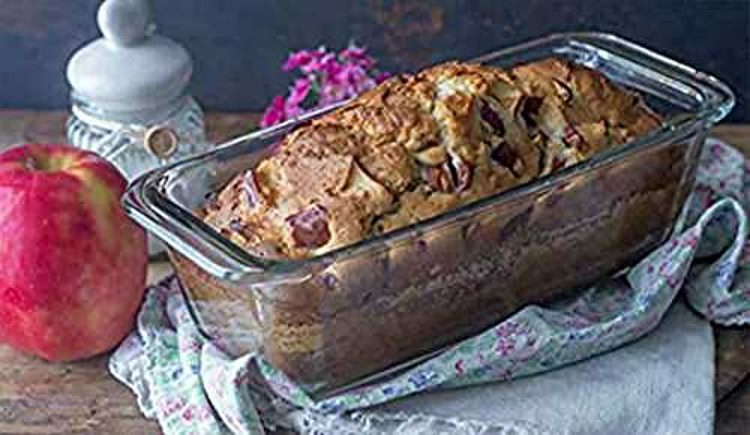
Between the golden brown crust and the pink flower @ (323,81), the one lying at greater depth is the pink flower.
